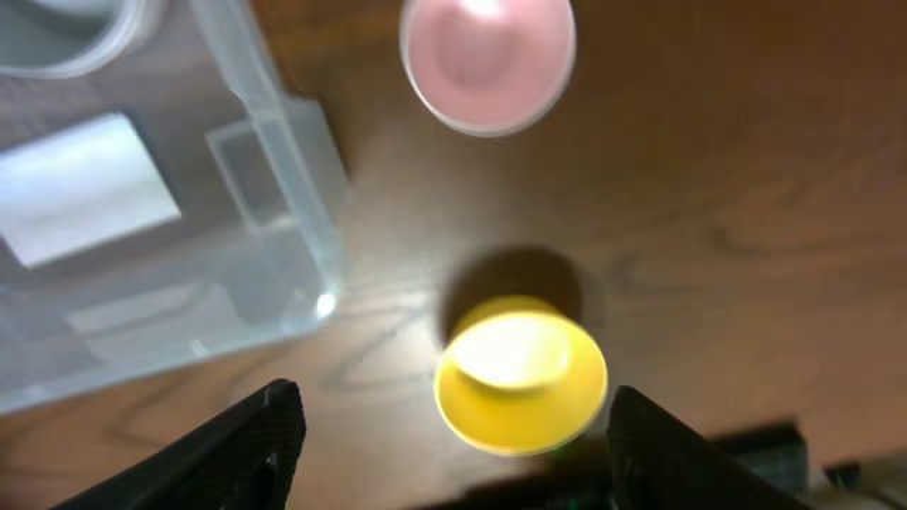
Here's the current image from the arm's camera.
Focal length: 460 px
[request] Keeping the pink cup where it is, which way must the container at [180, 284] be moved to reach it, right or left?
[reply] right
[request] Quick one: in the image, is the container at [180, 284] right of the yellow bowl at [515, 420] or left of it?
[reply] left
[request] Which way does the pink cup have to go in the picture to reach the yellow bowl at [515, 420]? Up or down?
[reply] down
